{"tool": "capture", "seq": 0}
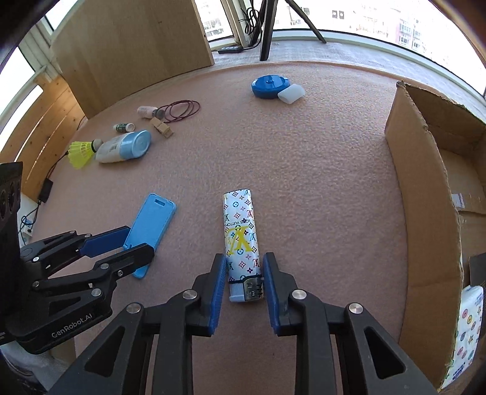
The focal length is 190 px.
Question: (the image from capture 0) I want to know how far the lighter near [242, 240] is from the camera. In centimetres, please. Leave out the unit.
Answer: 12.7

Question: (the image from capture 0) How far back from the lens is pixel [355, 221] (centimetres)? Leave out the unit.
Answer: 12.0

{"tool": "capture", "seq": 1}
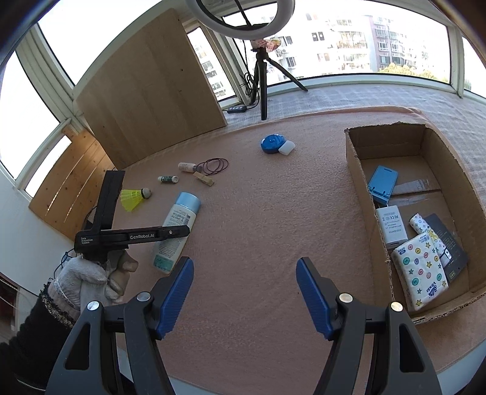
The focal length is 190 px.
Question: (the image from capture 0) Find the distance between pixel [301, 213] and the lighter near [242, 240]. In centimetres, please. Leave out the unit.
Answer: 4.8

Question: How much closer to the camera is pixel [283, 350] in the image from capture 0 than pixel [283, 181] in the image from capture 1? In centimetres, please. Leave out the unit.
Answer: 20.1

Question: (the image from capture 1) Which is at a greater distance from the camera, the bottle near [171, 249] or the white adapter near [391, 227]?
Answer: bottle

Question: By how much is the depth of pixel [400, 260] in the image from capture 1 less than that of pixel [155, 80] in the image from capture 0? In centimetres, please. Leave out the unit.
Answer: 20.6

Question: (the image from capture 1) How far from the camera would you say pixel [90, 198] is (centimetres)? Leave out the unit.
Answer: 60.8

